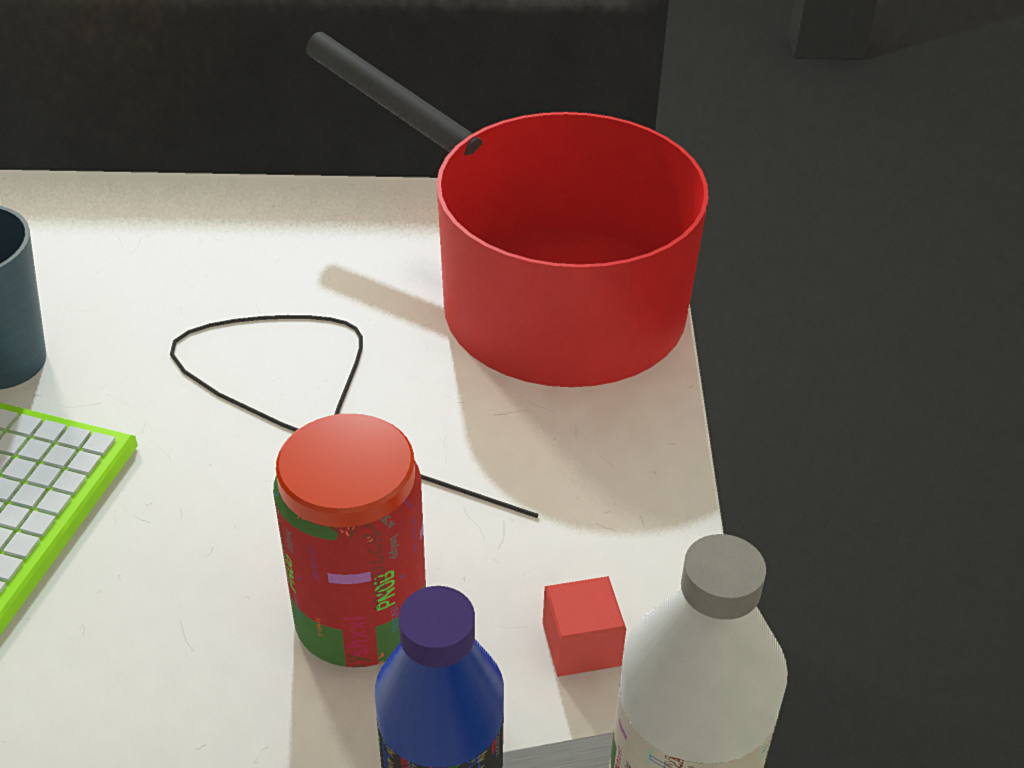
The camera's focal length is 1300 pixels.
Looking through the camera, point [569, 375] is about 37.6 inches away.
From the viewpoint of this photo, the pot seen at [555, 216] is 42.9 inches away.
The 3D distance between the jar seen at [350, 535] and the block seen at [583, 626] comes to 6.1 inches.
